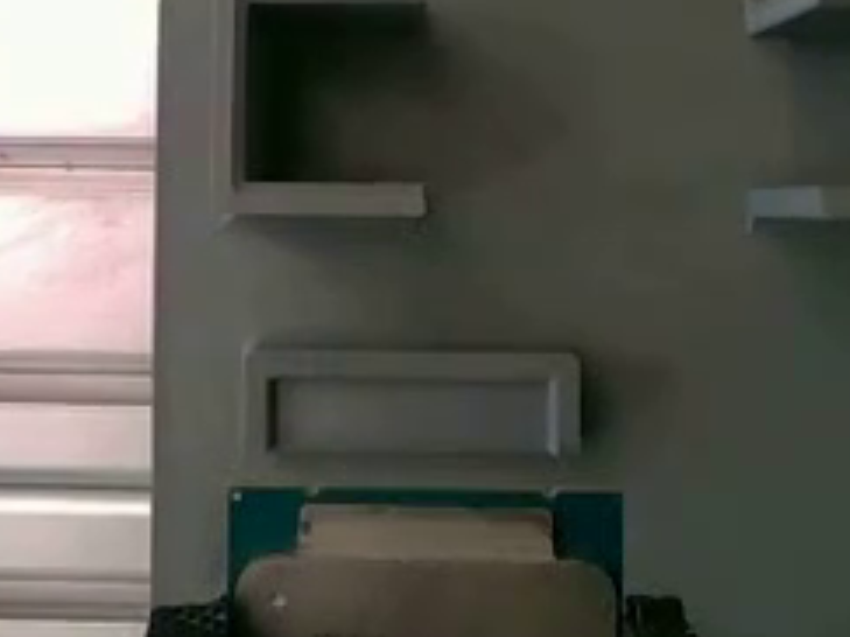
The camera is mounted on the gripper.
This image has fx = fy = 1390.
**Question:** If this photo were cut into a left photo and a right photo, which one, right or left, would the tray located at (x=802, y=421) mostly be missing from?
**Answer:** Left

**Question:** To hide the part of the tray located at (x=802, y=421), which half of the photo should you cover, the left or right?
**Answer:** Right

